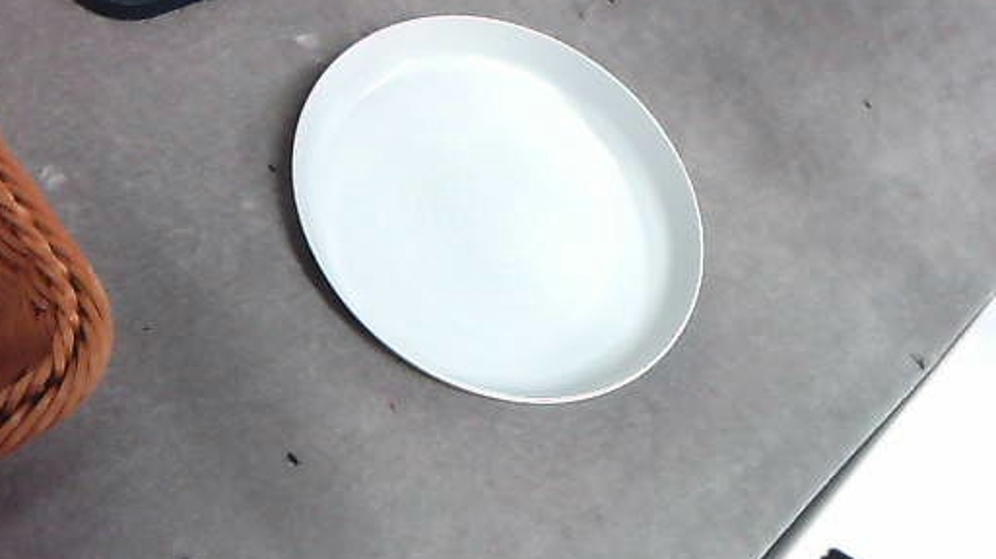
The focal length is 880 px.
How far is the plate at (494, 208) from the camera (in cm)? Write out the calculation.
Actual size ~ 18.8 cm
Edge pixels: (342, 53), (653, 365)
Apparent size = sqrt((653 - 342)**2 + (365 - 53)**2) = 441 px
Distance from the camera = focal length * actual size / apparent size = 880 * 18.8 / 441 = 37.5 cm
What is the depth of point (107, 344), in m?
0.255
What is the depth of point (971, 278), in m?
0.497
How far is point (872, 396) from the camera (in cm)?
43.8
